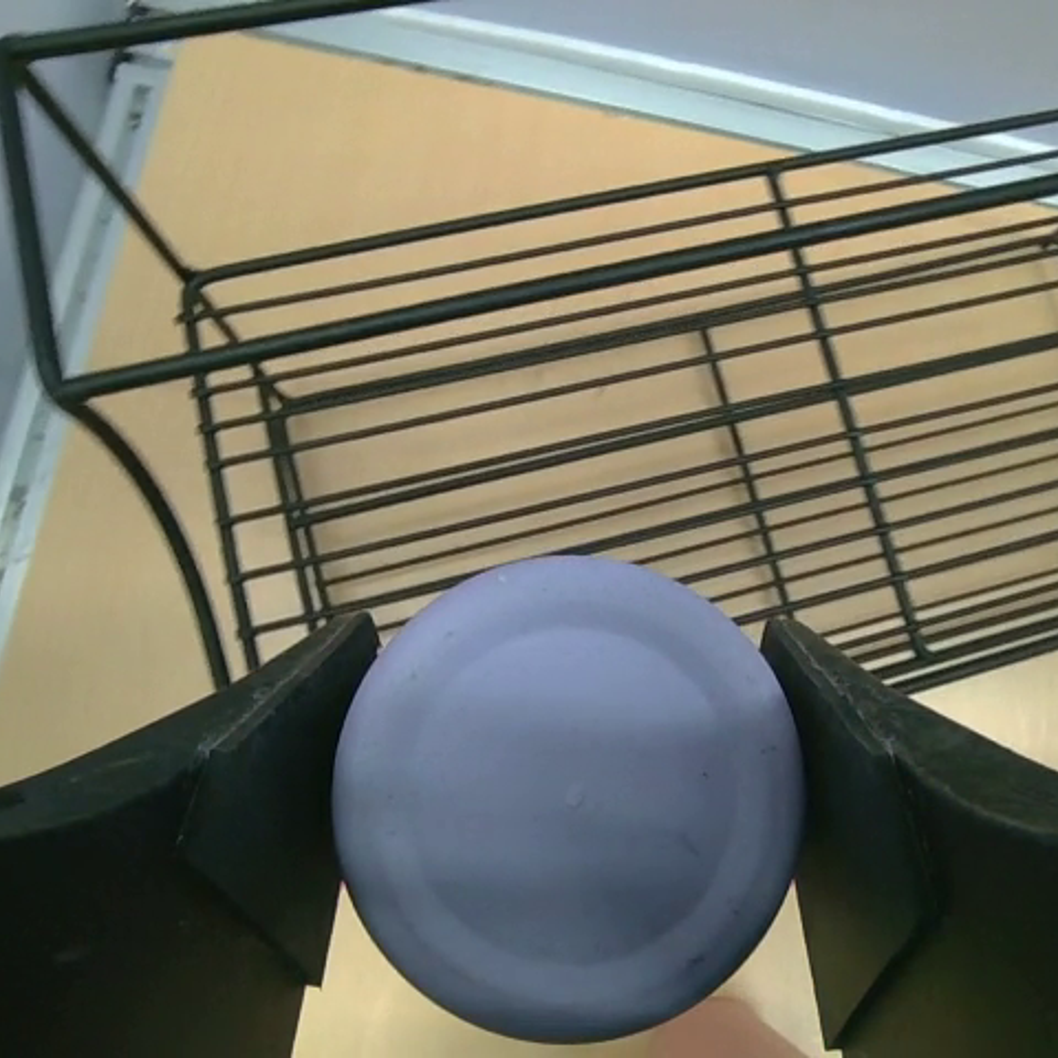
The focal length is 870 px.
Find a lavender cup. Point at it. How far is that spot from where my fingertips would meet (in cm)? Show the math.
Where the fingertips would meet: pixel (571, 635), depth ≈ 14.9 cm
Lavender cup: pixel (567, 827), depth ≈ 10.9 cm
Ahead = object depth - fingertip depth = 10.9 - 14.9 = -4.0 cm
Right of the fingertips ≈ 0.1 cm
Down from the fingertips ≈ 2.0 cm
Distance = √(ahead² + right² + down²) = √((-4.0)² + 0.1² + 2.0²) = 4.5 cm
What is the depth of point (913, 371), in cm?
43.9
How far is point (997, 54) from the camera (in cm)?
44.8
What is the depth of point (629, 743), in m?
0.111
